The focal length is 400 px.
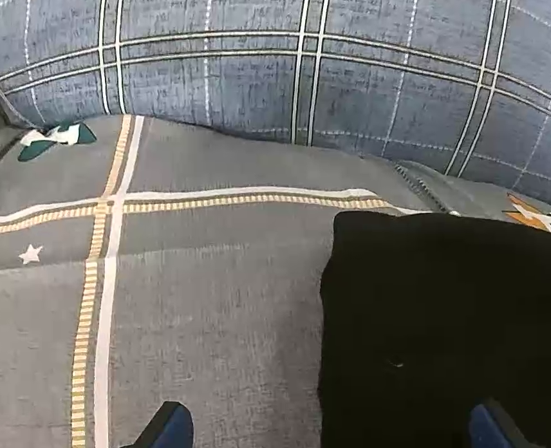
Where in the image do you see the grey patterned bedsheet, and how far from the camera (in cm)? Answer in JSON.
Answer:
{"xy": [194, 339], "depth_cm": 17.0}

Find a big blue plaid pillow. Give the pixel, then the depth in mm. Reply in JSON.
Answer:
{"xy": [349, 4], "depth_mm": 278}

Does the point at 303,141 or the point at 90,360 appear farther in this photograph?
the point at 303,141

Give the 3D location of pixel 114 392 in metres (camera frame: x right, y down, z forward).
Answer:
(-0.070, 0.066, 0.145)

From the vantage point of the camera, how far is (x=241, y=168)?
0.936 ft

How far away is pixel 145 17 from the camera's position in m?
0.272

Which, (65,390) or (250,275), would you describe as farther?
(250,275)

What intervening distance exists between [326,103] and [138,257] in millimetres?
202

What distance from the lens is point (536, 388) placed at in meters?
0.120

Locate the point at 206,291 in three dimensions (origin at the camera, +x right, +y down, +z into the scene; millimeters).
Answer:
(-34, 32, 191)

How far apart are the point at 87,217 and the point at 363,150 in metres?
0.239

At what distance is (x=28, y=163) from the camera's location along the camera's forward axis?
26.6 cm

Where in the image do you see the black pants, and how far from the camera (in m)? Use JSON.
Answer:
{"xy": [471, 365], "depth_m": 0.127}

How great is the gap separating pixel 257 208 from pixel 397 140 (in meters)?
0.168

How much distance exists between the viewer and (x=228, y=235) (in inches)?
8.79

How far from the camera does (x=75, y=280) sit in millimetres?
187

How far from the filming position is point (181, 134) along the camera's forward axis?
0.311 metres

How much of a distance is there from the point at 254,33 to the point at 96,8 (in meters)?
0.132

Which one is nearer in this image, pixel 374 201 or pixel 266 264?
pixel 266 264

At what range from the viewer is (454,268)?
0.494 ft
